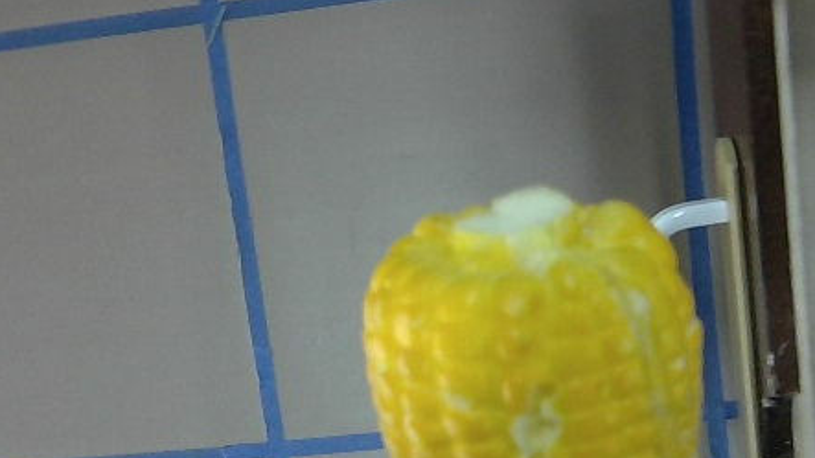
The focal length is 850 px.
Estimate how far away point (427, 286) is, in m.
0.12
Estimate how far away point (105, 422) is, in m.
0.49
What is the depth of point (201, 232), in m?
0.47
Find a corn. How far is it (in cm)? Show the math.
Location: (536, 330)
Edges: (385, 437), (696, 437)
Size in the image = 696 − 385 = 311 px
Real size ≈ 4.7 cm
Depth = focal length × real size ÷ size in the image = 850 × 4.7 ÷ 311 = 12.8 cm
